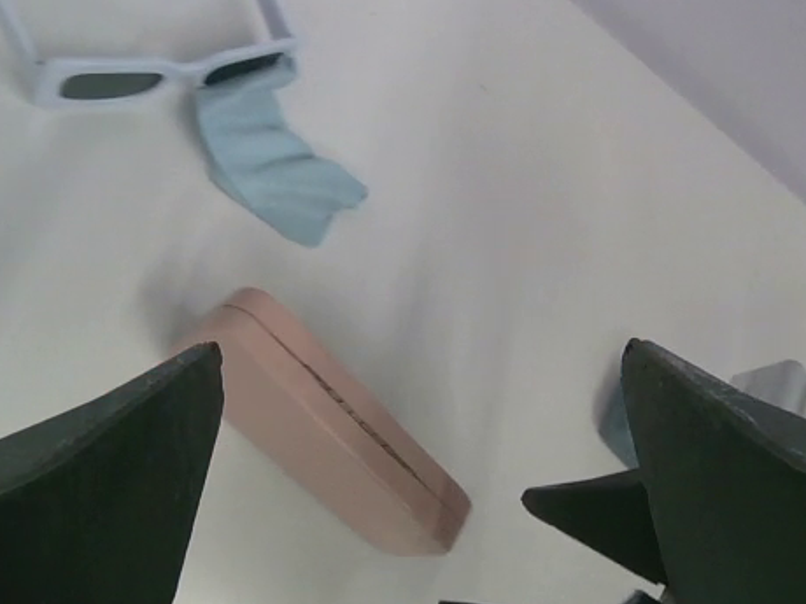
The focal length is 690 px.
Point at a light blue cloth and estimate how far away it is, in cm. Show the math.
Position in the image: (261, 163)
Endpoints: (230, 79), (321, 241)
Size in pixels = √((321 - 230)² + (241 - 79)²) = 186 px
Physical size ≈ 10.5 cm
Distance from the camera = focal length × physical size / size in pixels = 690 × 10.5 / 186 = 39.0 cm
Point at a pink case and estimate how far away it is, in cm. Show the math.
Position in the image: (309, 415)
Endpoints: (209, 317), (445, 552)
Size in pixels = √((445 - 209)² + (552 - 317)²) = 333 px
Physical size ≈ 15.9 cm
Distance from the camera = focal length × physical size / size in pixels = 690 × 15.9 / 333 = 32.9 cm
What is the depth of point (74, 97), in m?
0.337
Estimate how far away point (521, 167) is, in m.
0.543
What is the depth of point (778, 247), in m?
0.771
